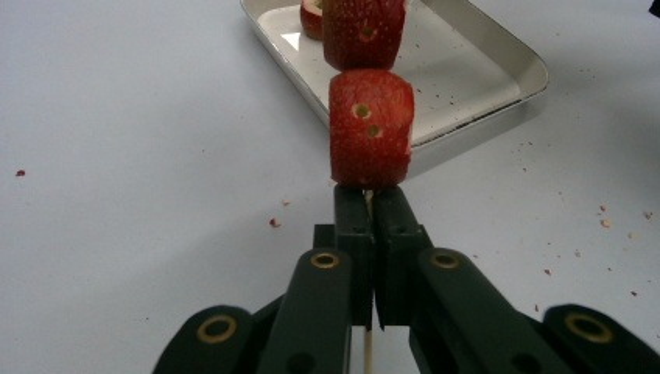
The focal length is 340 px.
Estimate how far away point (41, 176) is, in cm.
13.2
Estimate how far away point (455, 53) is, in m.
0.222
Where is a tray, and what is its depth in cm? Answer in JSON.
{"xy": [473, 70], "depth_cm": 21.4}
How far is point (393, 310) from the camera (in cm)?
7.5
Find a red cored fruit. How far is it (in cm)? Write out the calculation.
Position in the image: (363, 22)
Opposite edges: (324, 35), (400, 35)
Span in pixels = 400 - 324 = 76 px
Actual span ~ 1.9 cm
Depth = focal length * actual span / span in pixels = 340 * 1.9 / 76 = 8.5 cm
